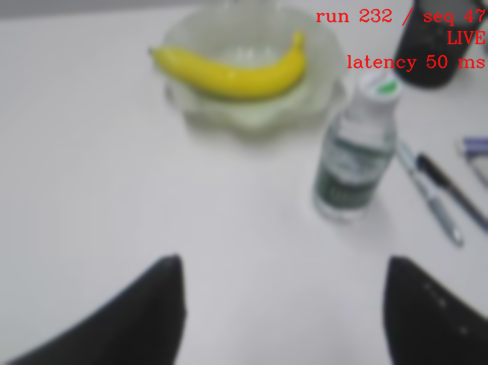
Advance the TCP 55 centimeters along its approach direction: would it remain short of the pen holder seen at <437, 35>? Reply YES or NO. NO.
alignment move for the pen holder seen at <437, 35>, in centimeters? The offset is 17.3 centimeters to the right and 4.7 centimeters up.
